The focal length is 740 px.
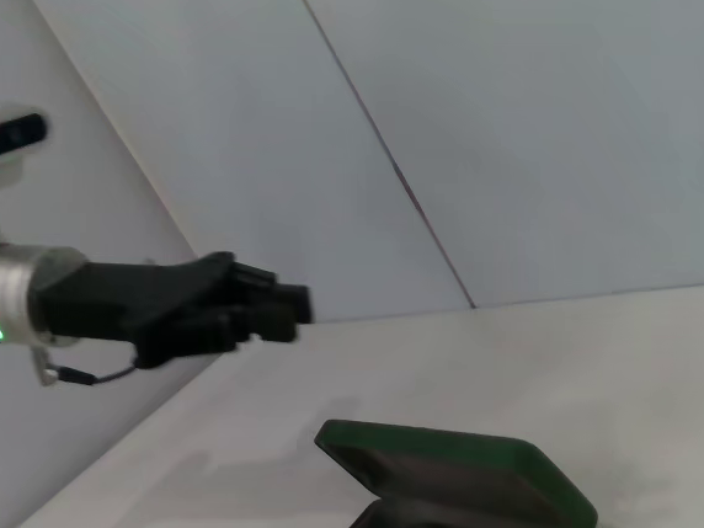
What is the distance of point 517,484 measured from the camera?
380 mm

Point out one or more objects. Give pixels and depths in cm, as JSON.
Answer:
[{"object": "case", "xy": [459, 486], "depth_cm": 42.0}]

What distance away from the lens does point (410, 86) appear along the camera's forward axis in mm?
666

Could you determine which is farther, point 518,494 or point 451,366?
point 451,366

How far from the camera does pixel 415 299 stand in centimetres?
81.2

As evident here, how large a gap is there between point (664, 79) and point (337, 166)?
0.330 m

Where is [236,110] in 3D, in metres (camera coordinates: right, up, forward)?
(-0.123, 0.164, 0.799)

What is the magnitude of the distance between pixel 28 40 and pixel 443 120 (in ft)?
1.727

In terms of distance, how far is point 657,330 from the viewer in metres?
0.586

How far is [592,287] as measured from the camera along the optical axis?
2.201 ft

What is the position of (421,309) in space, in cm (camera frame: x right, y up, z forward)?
(7.6, -5.0, 81.4)

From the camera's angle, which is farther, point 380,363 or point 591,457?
point 380,363

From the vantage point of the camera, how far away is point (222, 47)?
76.0cm

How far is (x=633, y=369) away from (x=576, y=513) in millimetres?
192

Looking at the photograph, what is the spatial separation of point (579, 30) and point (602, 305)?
0.235 metres

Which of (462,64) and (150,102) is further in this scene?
(150,102)

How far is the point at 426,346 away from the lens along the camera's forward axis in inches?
29.17

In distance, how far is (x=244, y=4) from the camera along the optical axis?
717mm
